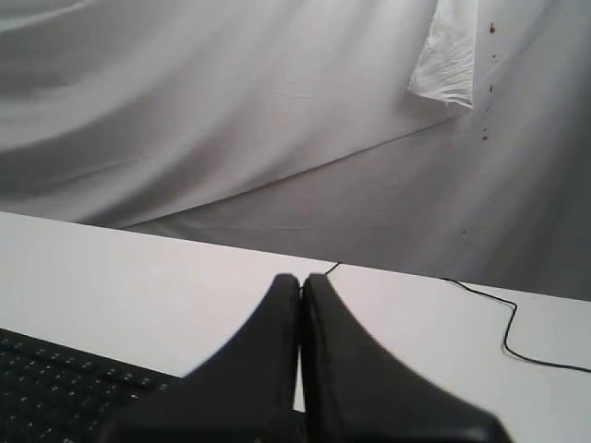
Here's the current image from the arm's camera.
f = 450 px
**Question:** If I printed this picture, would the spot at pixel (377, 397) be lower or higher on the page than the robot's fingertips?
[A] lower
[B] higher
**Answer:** A

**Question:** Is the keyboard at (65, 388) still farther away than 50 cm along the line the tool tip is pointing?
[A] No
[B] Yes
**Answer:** A

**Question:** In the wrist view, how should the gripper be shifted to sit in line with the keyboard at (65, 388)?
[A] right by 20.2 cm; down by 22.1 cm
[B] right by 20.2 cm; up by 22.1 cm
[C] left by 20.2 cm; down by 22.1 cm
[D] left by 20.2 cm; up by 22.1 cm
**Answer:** C

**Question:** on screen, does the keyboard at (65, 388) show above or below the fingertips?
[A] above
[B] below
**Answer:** B

